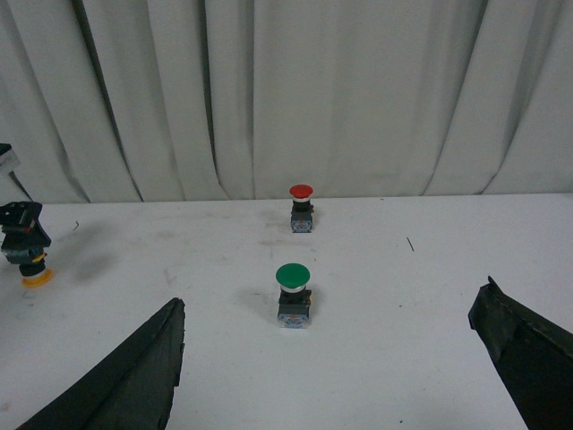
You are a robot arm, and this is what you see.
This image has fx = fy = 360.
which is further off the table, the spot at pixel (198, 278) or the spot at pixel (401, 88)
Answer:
spot at pixel (401, 88)
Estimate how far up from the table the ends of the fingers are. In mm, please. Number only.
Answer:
262
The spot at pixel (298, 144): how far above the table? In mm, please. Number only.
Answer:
119
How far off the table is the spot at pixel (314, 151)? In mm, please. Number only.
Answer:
105
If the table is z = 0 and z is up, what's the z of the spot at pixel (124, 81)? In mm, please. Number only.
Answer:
236
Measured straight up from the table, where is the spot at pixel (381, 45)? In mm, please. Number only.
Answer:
275
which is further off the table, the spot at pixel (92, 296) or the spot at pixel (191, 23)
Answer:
spot at pixel (191, 23)
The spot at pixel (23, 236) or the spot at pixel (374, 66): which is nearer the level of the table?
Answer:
spot at pixel (23, 236)
